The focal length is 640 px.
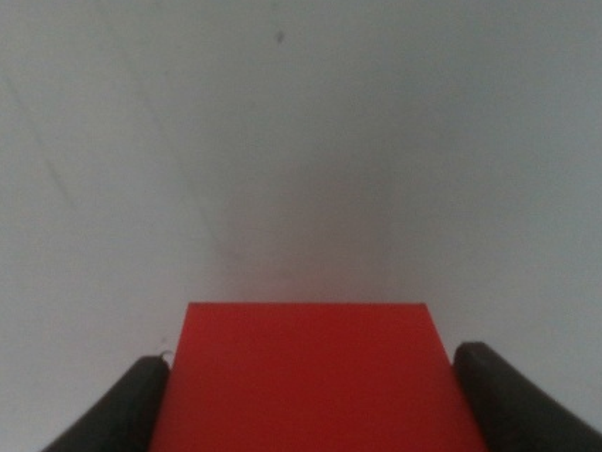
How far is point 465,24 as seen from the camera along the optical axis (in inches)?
5.95

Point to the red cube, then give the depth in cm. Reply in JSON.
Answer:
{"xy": [320, 397], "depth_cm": 10.6}

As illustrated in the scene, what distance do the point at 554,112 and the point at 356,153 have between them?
5.1 centimetres

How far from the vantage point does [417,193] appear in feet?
0.53

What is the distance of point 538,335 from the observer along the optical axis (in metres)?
0.18

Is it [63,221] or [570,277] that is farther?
[570,277]

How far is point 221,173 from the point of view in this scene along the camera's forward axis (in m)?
0.15

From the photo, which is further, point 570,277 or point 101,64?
point 570,277

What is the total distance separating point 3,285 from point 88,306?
2.0 cm

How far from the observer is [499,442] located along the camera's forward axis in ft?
0.31

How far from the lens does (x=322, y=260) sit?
0.16 metres

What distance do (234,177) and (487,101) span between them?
0.06m

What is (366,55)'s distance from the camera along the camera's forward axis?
14.8cm

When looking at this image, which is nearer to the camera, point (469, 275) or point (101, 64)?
point (101, 64)

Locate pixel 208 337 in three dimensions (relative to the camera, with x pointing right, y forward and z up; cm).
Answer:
(-1.8, 12.4, -2.2)

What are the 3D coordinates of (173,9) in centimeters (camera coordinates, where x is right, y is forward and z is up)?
(-2.7, 13.9, 4.7)

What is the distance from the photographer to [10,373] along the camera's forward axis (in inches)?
6.26

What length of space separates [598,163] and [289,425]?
114 mm
